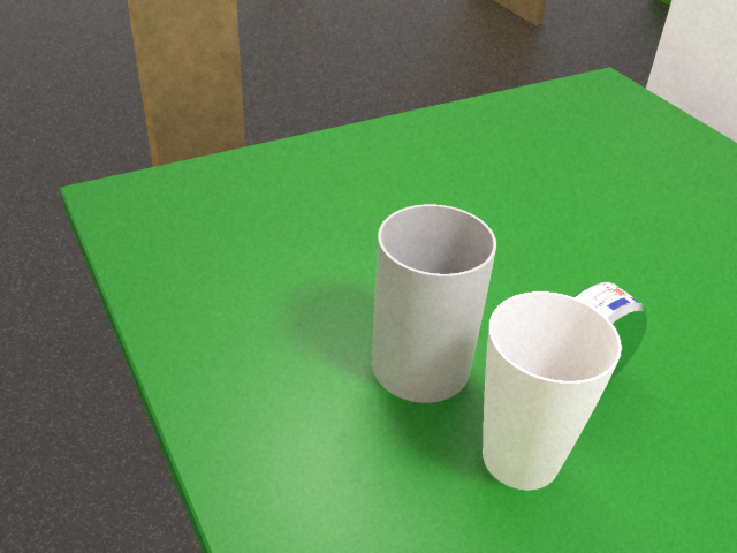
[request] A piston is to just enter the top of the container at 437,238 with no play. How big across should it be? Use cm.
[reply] 7.6 centimetres.
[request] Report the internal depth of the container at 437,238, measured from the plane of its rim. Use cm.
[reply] 12.2 centimetres.
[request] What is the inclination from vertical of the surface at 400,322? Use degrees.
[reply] 1 degree.
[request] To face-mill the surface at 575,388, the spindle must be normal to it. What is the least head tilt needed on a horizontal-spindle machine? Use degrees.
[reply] 3 degrees.
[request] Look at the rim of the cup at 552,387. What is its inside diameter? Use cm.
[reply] 7.5 centimetres.
